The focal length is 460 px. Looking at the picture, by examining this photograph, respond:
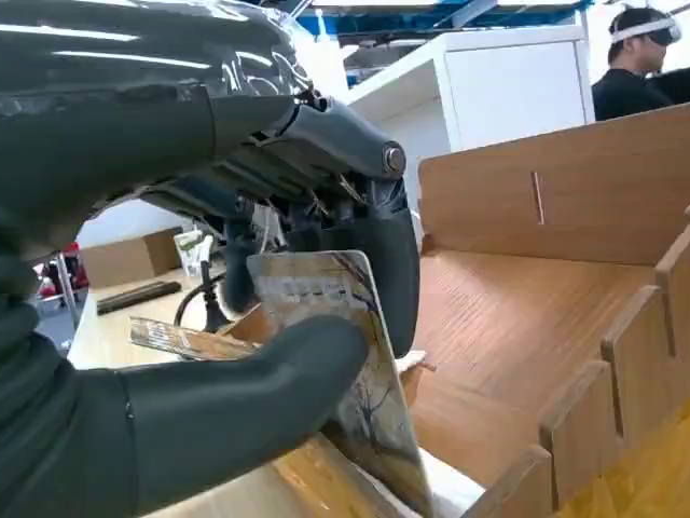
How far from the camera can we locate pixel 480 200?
0.778ft

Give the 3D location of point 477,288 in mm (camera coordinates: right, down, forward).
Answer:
(64, 14, 221)

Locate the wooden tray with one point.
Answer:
[544, 313]

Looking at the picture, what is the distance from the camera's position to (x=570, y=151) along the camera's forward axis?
0.177 meters

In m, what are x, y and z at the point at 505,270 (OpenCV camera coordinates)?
(0.078, 0.006, 0.222)

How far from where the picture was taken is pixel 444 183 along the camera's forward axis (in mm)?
261

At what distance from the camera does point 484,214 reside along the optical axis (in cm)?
23.8

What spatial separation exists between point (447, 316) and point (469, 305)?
11mm

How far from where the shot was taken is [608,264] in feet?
0.592

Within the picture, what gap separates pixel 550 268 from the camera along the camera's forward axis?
0.203 meters

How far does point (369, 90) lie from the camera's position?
21.53 inches

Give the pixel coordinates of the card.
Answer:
(378, 396)

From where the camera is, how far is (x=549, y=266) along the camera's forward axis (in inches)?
8.06
